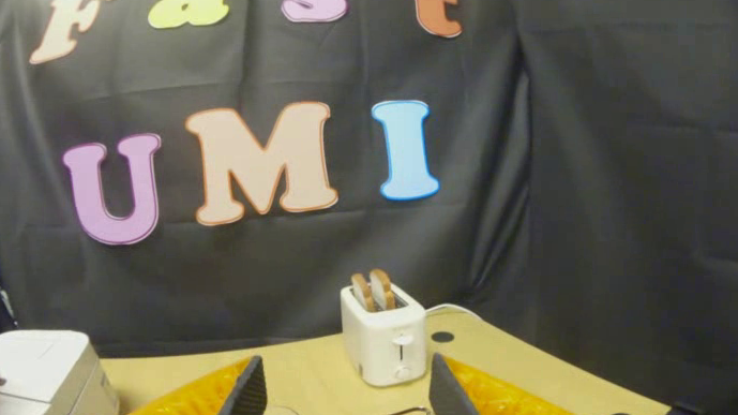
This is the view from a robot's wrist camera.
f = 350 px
Query: Camera-to-spot at pixel (520, 47) range in m? Answer in a sentence.
Result: From the viewpoint of this photo, the spot at pixel (520, 47) is 1.054 m away.
Query: More than 0.4 m between the camera and the spot at pixel (258, 88)?
Result: yes
Query: i need the depth for the spot at pixel (469, 172)
Use m. Answer in a sentence.
Result: In camera coordinates, the spot at pixel (469, 172) has a depth of 0.935 m.
Query: Measure the straight-line distance from the spot at pixel (195, 18) to the spot at pixel (520, 47). Use m. Answer in a sentence.
Result: The estimated distance from the spot at pixel (520, 47) to the spot at pixel (195, 18) is 1.074 m.
